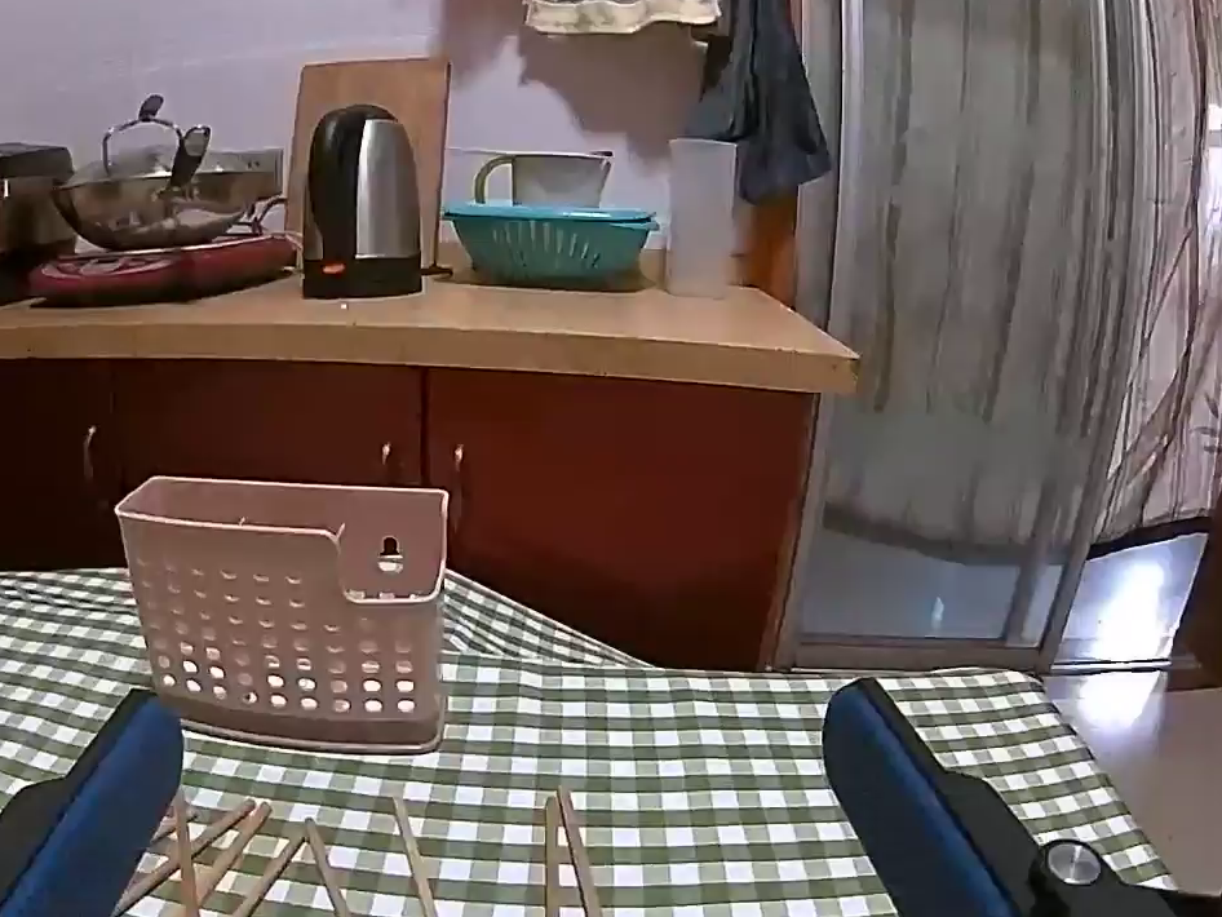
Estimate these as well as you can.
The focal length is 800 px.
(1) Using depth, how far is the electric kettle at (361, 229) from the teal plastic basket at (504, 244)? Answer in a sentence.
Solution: The electric kettle at (361, 229) and the teal plastic basket at (504, 244) are 204 mm apart.
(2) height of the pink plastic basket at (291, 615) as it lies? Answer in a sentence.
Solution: In this pose, the height of the pink plastic basket at (291, 615) is 144 mm.
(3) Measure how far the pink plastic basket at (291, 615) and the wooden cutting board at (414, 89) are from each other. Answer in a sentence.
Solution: A string stretched from the pink plastic basket at (291, 615) to the wooden cutting board at (414, 89) would measure 1009 mm.
